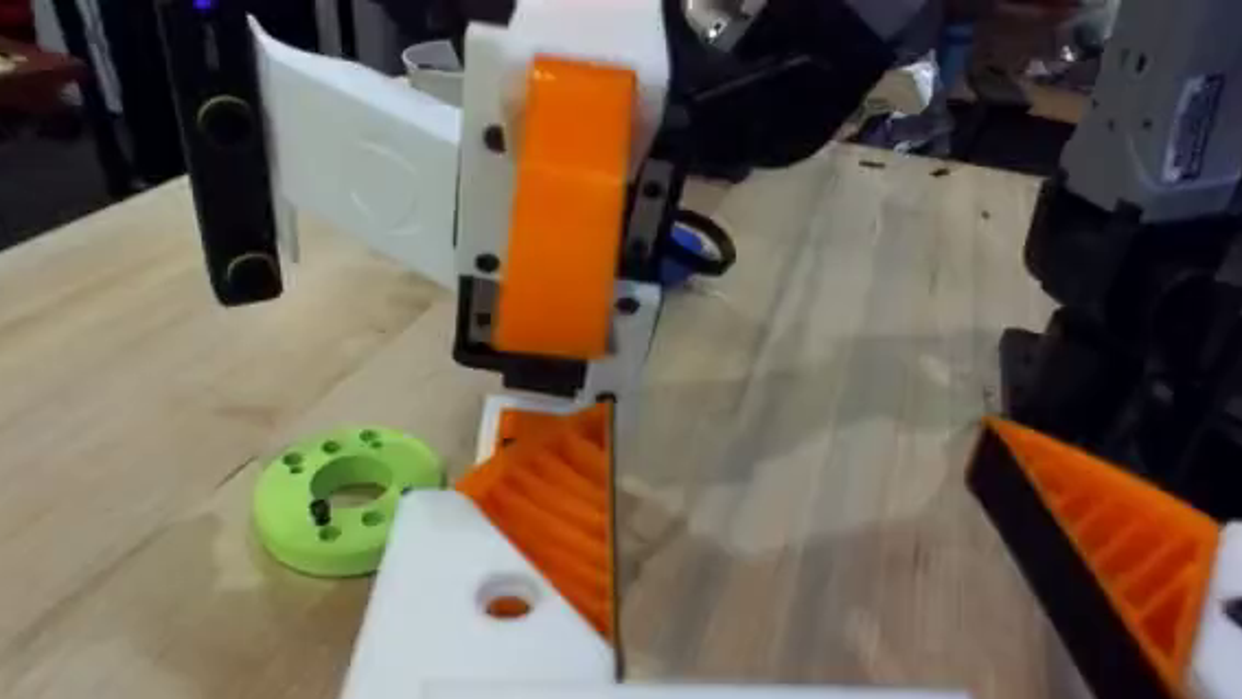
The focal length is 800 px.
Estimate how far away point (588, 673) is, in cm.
14.0
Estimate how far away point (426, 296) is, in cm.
56.9
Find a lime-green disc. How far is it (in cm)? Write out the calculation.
Position in the image: (347, 476)
Opposite edges: (281, 562), (393, 430)
Size in pixels = √((393 − 281)² + (562 − 430)²) = 173 px
Physical size ≈ 8.6 cm
Depth = focal length × physical size ÷ size in pixels = 800 × 8.6 ÷ 173 = 39.8 cm
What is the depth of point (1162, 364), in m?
0.405
